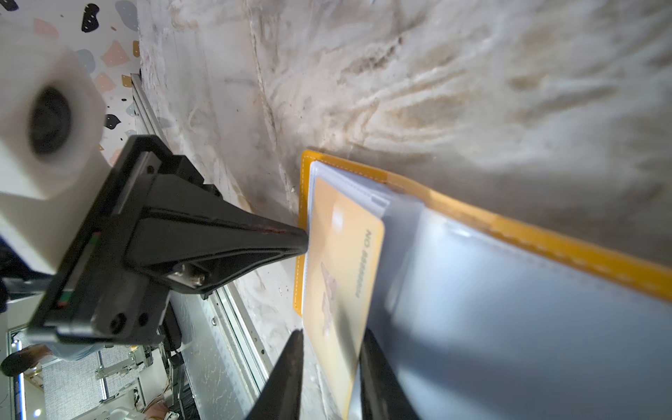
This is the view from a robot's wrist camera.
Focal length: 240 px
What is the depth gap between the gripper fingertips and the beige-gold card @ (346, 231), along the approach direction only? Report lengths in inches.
0.8

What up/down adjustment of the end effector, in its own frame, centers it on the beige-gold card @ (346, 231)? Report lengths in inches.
up 1.4

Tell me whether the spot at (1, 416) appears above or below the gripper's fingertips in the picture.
below

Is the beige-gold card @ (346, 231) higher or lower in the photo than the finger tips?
higher

